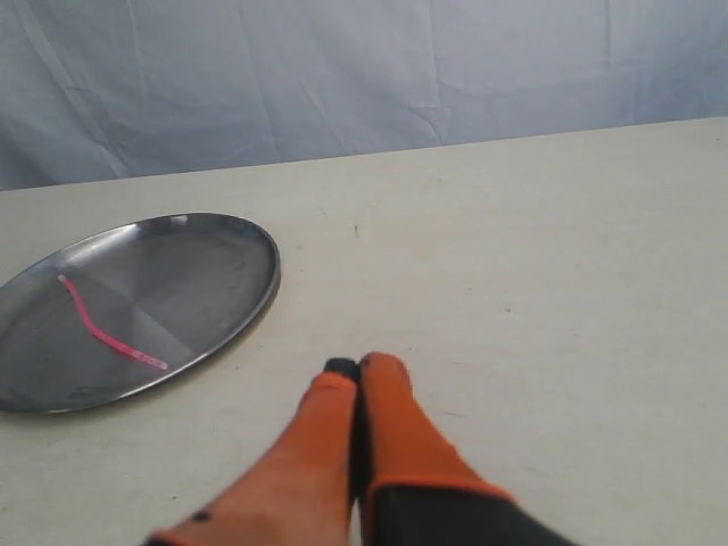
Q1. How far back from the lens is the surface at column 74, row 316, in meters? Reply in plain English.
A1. The range from the camera to the surface at column 74, row 316 is 0.489 meters.

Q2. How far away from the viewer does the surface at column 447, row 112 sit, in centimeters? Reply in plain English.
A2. From the lens, the surface at column 447, row 112 is about 76.3 centimeters away.

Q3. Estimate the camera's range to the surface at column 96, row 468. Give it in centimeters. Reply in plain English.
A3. From where the picture was taken, the surface at column 96, row 468 is about 34.6 centimeters away.

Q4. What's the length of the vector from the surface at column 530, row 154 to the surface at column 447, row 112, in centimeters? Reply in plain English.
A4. A straight line from the surface at column 530, row 154 to the surface at column 447, row 112 would be 16.7 centimeters long.

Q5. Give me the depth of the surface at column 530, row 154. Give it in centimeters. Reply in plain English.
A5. Along the camera's viewing axis, the surface at column 530, row 154 is 63.7 centimeters out.

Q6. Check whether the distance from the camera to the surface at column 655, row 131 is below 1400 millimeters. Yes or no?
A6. Yes

